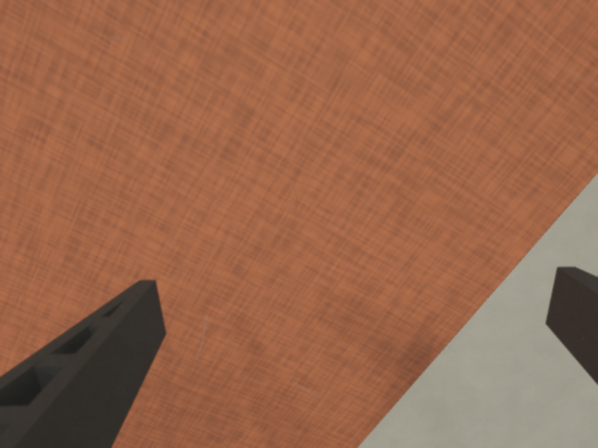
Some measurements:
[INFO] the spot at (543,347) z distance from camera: 125cm
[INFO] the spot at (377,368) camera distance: 17cm
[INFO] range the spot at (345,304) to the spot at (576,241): 121cm
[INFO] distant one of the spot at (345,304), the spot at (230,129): the spot at (345,304)
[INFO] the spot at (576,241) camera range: 111cm
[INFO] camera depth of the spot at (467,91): 13cm
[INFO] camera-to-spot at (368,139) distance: 14cm
